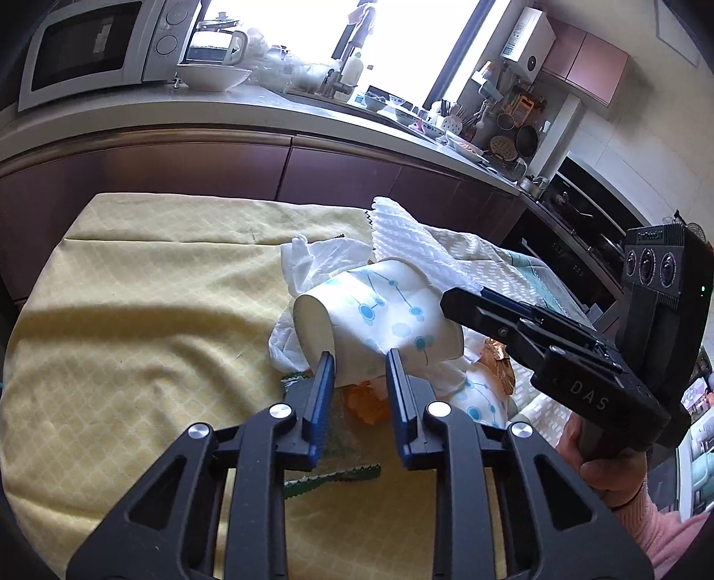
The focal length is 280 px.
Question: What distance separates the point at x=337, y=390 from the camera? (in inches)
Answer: 6.2 in

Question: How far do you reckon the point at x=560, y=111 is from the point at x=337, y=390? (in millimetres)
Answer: 2263 mm

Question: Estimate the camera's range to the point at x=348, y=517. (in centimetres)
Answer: 11.6 cm

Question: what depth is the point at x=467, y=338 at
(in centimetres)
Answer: 19.7 cm

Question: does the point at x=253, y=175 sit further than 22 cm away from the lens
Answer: yes

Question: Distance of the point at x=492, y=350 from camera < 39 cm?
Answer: yes

